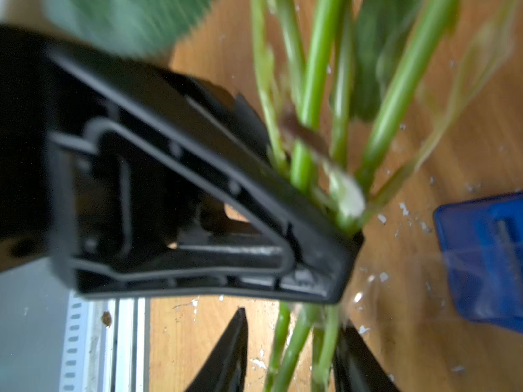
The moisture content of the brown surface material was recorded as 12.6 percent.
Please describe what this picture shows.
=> A black gripper is positioned around a bunch of green plant stems above a brown surface scattered with small pale flakes, with a blue object at the right edge.
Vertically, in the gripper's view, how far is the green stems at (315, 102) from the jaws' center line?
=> Up: 8.3 cm.
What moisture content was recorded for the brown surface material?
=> The recorded moisture content was 12.6 percent.
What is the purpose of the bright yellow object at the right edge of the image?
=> That object is blue, not yellow; its purpose is unclear.
